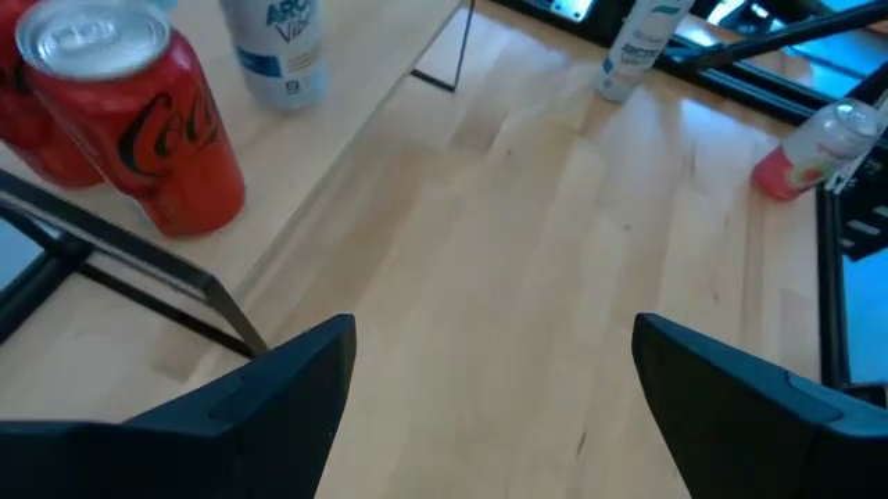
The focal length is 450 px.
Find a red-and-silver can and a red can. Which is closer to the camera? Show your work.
Red-and-silver can: pixel (837, 136), depth ~ 49.4 cm
Red can: pixel (35, 137), depth ~ 24.6 cm
Depths: 24.6 < 49.4
Closer: red can
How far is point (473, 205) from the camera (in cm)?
50.5
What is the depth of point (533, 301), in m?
0.461
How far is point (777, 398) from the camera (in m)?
0.064
